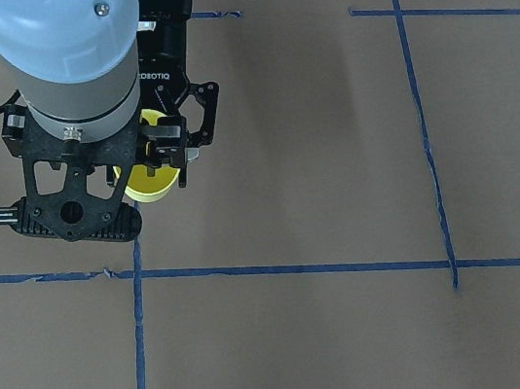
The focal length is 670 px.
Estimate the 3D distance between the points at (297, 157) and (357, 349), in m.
0.266
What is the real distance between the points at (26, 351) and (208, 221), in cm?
27.5
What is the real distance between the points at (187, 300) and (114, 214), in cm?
40.2
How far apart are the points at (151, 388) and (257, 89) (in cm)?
43.7
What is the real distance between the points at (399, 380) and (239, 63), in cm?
47.8
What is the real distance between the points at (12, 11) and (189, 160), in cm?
37.6
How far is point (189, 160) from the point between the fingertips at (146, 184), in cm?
4.8
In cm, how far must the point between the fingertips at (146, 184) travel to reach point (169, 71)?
11.5
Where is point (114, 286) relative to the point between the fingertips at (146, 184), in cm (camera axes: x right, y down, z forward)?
-4.8, 12.3, 15.6
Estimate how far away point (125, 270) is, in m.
0.836
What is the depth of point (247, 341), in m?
0.808
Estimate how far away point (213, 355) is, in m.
0.793
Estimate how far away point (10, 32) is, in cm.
30.2
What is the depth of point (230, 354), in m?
0.797
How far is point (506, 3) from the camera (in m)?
1.035
